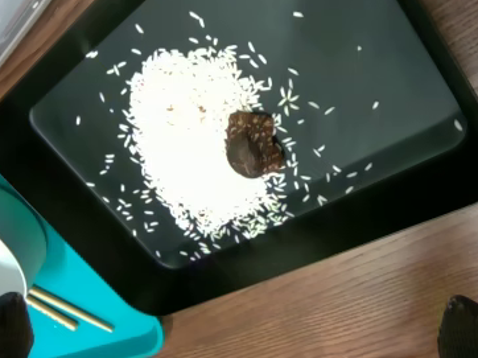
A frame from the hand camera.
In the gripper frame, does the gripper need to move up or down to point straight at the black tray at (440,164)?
down
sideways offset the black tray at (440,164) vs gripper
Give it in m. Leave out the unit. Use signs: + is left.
-0.117
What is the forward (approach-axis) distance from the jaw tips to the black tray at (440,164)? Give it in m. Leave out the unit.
0.148
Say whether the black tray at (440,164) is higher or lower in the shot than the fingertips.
higher
